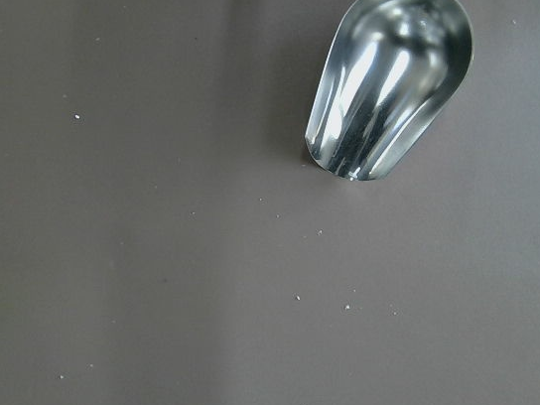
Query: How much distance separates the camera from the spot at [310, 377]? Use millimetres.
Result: 370 mm
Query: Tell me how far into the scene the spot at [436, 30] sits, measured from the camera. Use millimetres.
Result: 327 mm
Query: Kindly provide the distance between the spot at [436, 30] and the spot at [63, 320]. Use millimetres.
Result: 360 mm
